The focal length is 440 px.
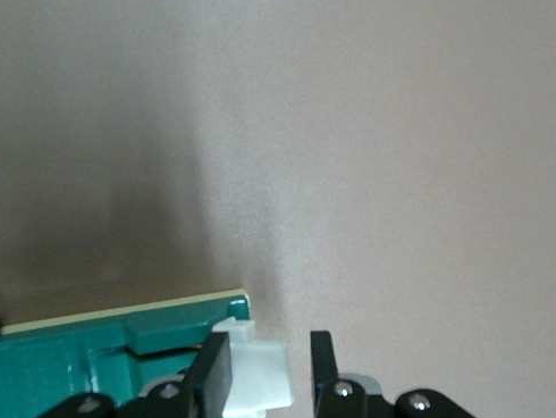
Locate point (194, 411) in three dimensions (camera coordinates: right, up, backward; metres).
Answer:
(-0.023, -0.055, -0.120)

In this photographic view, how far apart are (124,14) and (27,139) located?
7.3 cm

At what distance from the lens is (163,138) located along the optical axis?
8.33 inches

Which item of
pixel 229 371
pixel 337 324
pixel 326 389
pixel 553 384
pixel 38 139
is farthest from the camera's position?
pixel 553 384

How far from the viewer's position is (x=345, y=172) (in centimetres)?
22.9

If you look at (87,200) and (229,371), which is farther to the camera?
(87,200)

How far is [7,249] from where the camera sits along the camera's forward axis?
0.651 ft

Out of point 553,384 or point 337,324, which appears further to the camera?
point 553,384

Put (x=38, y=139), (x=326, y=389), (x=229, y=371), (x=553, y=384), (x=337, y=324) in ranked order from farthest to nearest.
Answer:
(x=553, y=384) → (x=337, y=324) → (x=38, y=139) → (x=229, y=371) → (x=326, y=389)

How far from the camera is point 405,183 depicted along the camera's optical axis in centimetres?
23.6

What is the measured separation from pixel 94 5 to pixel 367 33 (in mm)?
136

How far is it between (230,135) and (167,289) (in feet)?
0.263

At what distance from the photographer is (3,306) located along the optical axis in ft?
0.650

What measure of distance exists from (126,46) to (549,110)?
0.240 metres

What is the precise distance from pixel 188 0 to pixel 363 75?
9.6 centimetres

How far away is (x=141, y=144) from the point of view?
21.0cm

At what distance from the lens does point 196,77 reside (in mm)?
214

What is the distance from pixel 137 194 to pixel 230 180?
0.044 metres

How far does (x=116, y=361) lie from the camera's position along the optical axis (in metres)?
0.178

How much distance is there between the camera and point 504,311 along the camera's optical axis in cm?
24.9

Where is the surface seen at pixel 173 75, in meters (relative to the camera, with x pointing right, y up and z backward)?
(-0.050, 0.064, -0.212)

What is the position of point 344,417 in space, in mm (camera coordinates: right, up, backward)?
(16, -51, -107)

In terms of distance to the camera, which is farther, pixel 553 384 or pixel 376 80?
pixel 553 384
